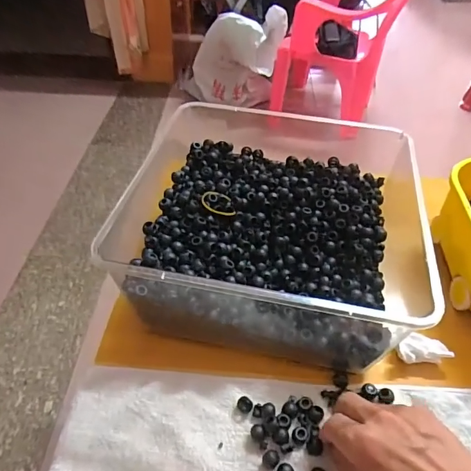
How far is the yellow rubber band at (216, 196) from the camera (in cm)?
49.4
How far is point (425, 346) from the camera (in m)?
0.425
